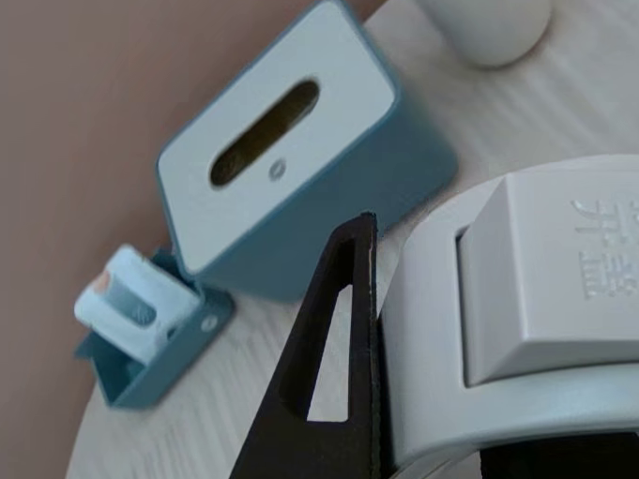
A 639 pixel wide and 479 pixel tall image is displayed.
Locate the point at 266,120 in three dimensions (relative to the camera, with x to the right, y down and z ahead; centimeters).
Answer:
(-3.2, -7.4, 39.0)

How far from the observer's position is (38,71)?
40.6cm

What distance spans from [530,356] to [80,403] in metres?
0.610

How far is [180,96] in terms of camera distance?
46.7 centimetres

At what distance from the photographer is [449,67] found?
1.440 feet

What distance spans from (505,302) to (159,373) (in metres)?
0.435

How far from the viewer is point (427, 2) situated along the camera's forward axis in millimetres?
362

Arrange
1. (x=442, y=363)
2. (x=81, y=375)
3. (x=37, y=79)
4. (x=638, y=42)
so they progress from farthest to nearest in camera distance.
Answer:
1. (x=81, y=375)
2. (x=37, y=79)
3. (x=638, y=42)
4. (x=442, y=363)

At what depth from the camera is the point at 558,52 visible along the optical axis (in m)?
0.393

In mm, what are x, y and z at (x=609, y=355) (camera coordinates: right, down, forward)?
(32, 13, 64)

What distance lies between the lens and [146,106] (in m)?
0.458

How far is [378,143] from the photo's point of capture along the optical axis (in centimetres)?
34.6

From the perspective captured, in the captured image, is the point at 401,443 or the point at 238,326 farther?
the point at 238,326

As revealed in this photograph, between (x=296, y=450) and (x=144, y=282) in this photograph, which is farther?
(x=144, y=282)

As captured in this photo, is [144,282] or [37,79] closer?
[37,79]

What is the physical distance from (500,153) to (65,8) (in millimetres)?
283

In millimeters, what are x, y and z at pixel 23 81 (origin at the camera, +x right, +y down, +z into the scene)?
(-185, -100, 405)

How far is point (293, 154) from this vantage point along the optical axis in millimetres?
363

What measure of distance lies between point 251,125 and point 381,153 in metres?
0.092

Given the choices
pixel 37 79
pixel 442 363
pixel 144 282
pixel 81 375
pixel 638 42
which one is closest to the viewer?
pixel 442 363

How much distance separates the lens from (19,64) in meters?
0.398

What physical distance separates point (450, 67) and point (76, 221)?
30.5cm

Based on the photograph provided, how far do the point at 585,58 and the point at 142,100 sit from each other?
30.4cm
